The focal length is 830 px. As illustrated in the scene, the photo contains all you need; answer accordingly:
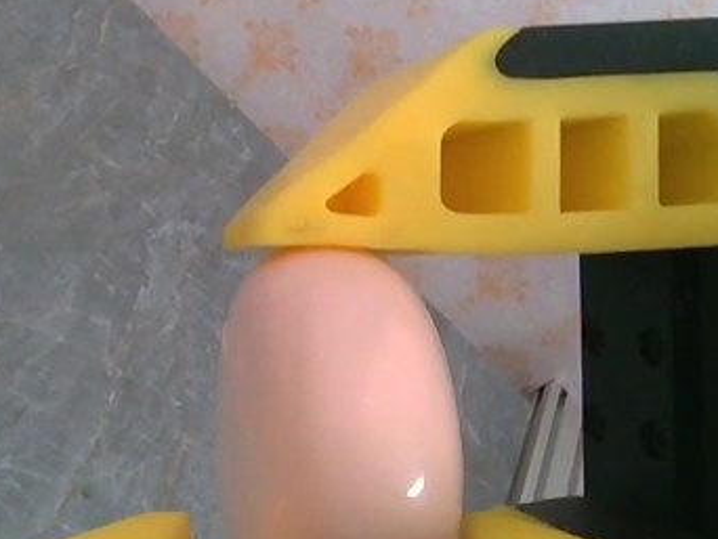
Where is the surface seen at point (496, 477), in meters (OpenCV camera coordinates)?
(0.101, 0.153, 0.621)

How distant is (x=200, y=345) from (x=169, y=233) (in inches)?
3.31

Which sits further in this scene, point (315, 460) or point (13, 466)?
point (13, 466)

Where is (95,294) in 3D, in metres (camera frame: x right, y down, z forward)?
(-0.152, 0.015, 0.470)

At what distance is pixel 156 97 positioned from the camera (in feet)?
2.027

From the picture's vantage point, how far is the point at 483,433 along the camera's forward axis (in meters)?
0.643

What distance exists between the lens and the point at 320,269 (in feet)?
0.288

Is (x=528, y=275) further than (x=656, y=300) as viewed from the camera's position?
Yes

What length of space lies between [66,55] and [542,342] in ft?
1.522

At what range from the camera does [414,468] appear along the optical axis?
0.260 ft

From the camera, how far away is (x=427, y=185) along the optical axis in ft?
0.304

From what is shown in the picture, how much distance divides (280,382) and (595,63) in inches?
1.98

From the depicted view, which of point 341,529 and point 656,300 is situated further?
point 656,300

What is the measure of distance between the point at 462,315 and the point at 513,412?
10.9 cm

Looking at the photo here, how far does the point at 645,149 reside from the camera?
0.094 metres

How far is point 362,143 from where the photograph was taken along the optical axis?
9.2 cm

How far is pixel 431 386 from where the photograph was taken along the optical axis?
8.4cm
